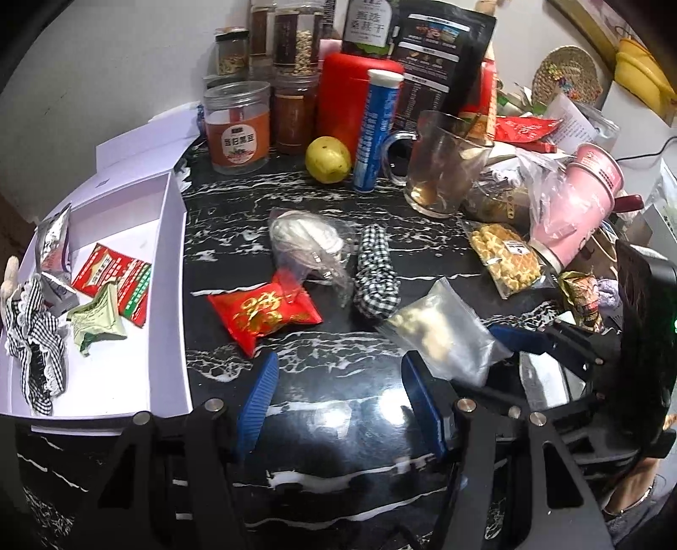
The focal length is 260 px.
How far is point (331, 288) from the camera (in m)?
0.21
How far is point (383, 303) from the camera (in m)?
0.18
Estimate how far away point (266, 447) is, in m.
0.14
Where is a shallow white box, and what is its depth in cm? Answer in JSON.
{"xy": [132, 375], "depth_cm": 14.5}
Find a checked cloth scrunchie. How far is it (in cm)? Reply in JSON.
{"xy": [377, 285], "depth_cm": 18.8}
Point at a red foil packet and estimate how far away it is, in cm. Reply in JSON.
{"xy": [250, 314], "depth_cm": 16.1}
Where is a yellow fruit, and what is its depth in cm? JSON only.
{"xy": [328, 157], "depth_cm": 25.8}
